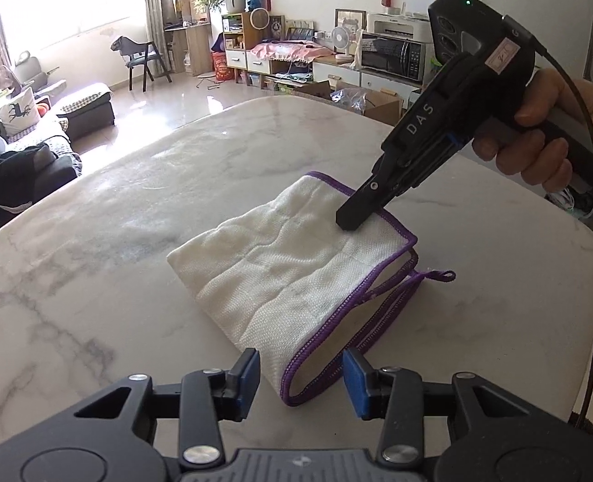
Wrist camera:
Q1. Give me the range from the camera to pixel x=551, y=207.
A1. About 31.5 centimeters

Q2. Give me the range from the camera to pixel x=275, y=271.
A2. About 22.2 centimeters

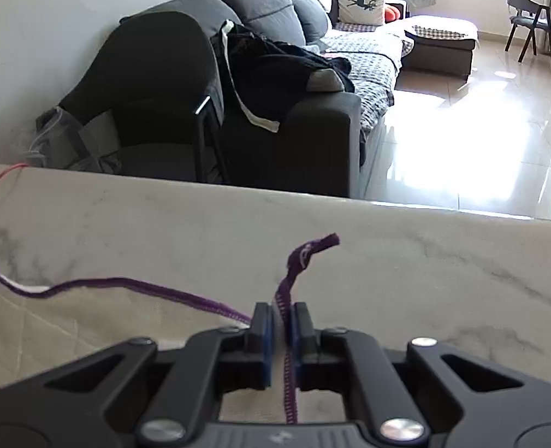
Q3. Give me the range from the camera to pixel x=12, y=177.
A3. About 46.0 centimeters

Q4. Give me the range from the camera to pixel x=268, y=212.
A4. About 34.8 centimeters

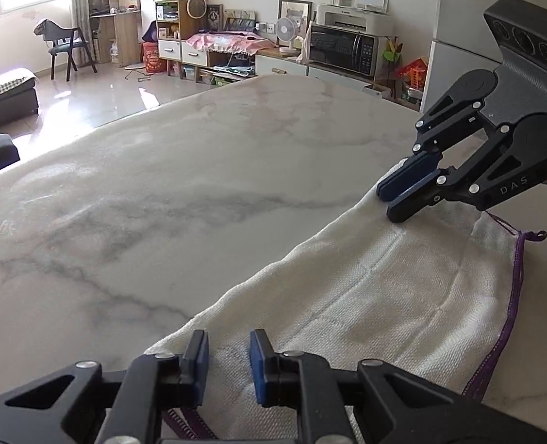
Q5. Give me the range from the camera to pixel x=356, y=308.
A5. About 18.9 centimeters

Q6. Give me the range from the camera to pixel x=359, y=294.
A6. About 19.7 centimeters

